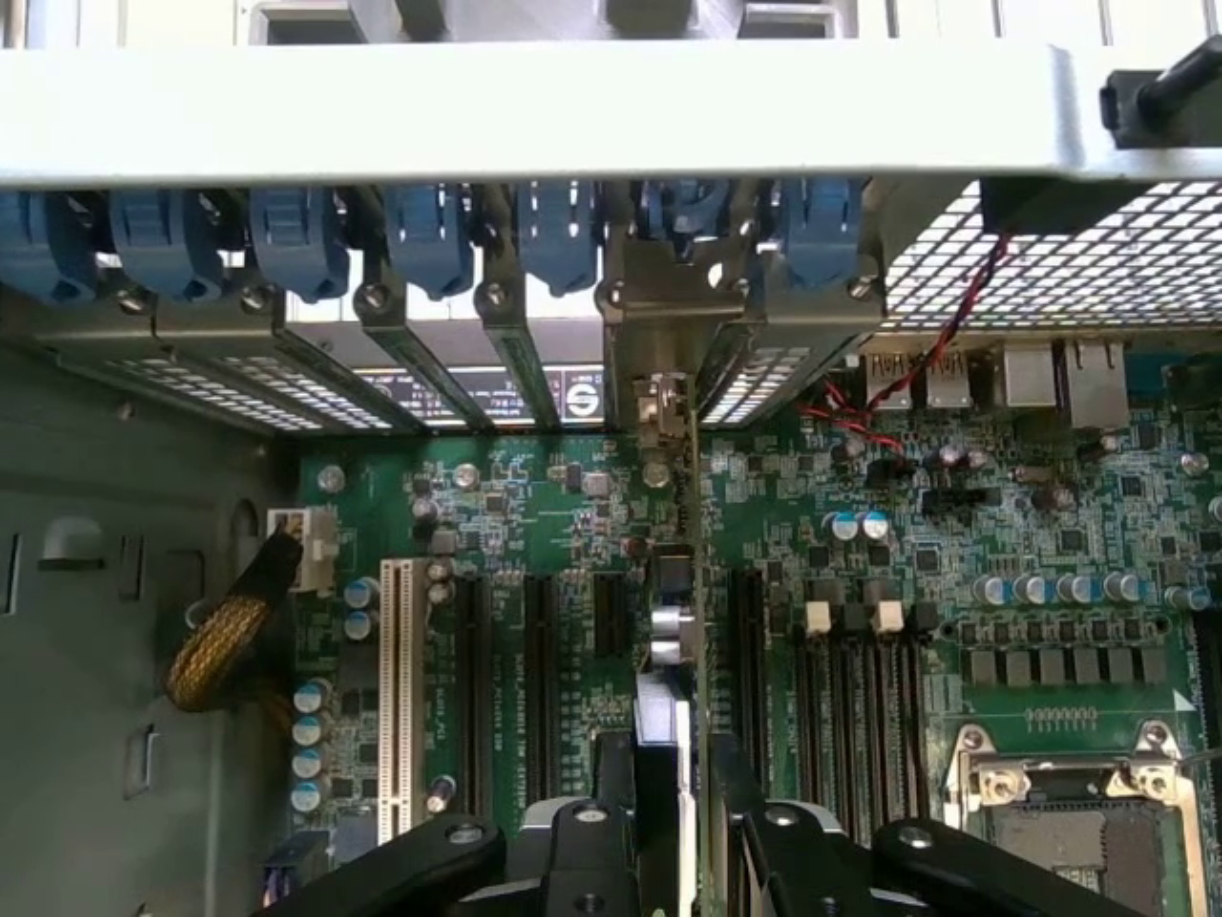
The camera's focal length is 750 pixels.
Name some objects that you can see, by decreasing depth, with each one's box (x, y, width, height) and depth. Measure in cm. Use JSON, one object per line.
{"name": "black memory slot", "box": [1191, 611, 31, 193], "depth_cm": 22.8}
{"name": "green motherboard", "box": [294, 407, 928, 510], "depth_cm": 22.8}
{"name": "blue silver capacitor", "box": [823, 512, 36, 31], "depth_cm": 22.7}
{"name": "black memory slot", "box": [592, 571, 38, 88], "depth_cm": 22.6}
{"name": "black memory slot", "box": [727, 569, 42, 222], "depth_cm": 22.6}
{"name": "black memory slot", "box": [454, 577, 39, 241], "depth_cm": 22.5}
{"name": "black memory slot", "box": [792, 625, 33, 177], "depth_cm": 22.5}
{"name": "black memory slot", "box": [523, 575, 36, 229], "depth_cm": 22.5}
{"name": "black memory slot", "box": [895, 636, 35, 182], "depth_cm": 22.5}
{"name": "black memory slot", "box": [829, 640, 32, 202], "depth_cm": 22.4}
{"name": "black memory slot", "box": [861, 642, 29, 191], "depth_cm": 22.4}
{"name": "blue silver capacitor", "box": [342, 577, 38, 32], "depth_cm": 22.4}
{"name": "white PCI slot", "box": [378, 560, 48, 284], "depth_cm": 21.8}
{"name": "blue plastic clip", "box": [642, 180, 87, 61], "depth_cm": 11.5}
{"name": "blue plastic clip", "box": [250, 187, 99, 115], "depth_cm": 11.2}
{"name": "blue plastic clip", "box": [779, 178, 84, 112], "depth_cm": 11.2}
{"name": "blue plastic clip", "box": [382, 183, 92, 119], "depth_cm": 11.2}
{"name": "blue plastic clip", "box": [0, 191, 97, 115], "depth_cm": 11.2}
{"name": "blue plastic clip", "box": [516, 180, 82, 116], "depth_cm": 11.2}
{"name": "blue plastic clip", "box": [109, 189, 114, 113], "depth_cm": 11.1}

